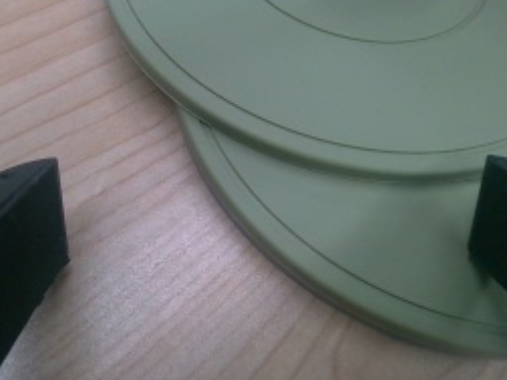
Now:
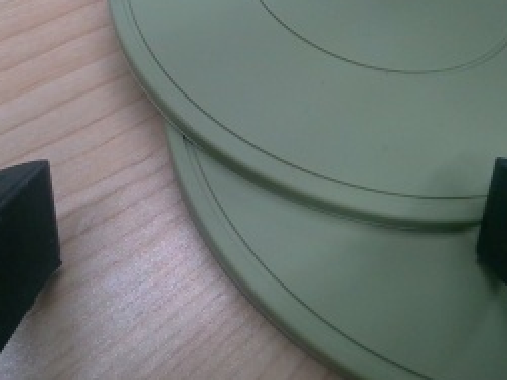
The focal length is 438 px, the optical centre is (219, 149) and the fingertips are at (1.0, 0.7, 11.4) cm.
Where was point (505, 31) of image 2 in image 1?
out of view
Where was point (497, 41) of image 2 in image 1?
[471, 8]
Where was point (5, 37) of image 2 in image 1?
[15, 18]
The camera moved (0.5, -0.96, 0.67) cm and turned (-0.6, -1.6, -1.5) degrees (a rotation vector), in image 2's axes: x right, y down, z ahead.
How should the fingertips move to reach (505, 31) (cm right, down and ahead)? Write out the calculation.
Match in image 1: out of view, so can't triangulate
Depth ≈ 11.7 cm
Right of the camera = (x - centre x) * depth / focal length = (505 - 219) * 11.7 / 438 = 7.6 cm
Down from the camera = (y - centre y) * depth / focal length = (31 - 149) * 11.7 / 438 = -3.2 cm
From the fingertips = (right, down, depth) - fingertips = (7.6, -3.2, 11.7) - (1.0, 0.7, 11.4) = (6.6, -3.9, 0.3) cm
Is that point where the fingertips would close? no
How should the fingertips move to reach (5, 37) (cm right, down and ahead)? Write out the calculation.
Match in image 1: (15, 18)
Lens distortion: small
Corrected for the turn = (15, 18) rotated by (0.6, 1.6, 1.5) degrees = (33, 10)
Parallax in x = 33 - 5 = 28 px
Pixels from centre = 33 - 219 = -186 px
Depth = (focal length * move right - pixels from centre * move ahead) / parallax = (438 * 0.5 - (-186) * 0.67) / 28 = (219 - (-124.62)) / 28 = 343.62 / 28 = 12.3 cm
Right of the camera = (x - centre x) * depth / focal length = (5 - 219) * 12.3 / 438 = -6.0 cm
Down from the camera = (y - centre y) * depth / focal length = (37 - 149) * 12.3 / 438 = -3.1 cm
From the fingertips = (right, down, depth) - fingertips = (-6.0, -3.1, 12.3) - (1.0, 0.7, 11.4) = (-7.0, -3.8, 0.9) cm
Is that point where the fingertips would close? no
